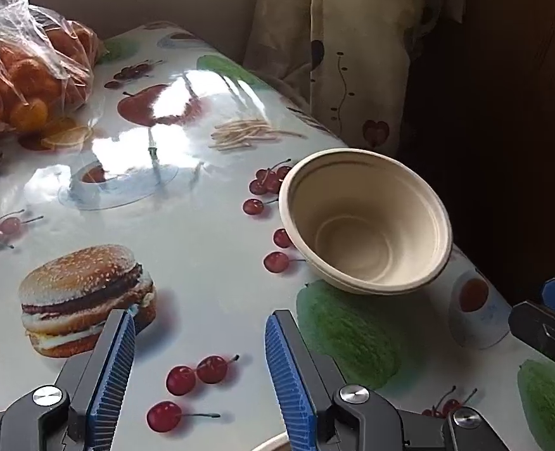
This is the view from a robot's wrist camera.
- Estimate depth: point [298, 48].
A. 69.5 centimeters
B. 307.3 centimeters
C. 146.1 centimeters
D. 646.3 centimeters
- A
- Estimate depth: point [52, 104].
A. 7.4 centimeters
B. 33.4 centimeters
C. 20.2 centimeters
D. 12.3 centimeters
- B
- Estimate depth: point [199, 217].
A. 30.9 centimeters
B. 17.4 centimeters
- A
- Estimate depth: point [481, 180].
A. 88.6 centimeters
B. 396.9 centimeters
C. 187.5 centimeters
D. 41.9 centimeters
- A
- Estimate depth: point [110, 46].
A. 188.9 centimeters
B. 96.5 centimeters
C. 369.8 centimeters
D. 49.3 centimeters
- D
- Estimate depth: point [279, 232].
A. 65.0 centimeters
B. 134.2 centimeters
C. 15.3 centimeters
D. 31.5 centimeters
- D
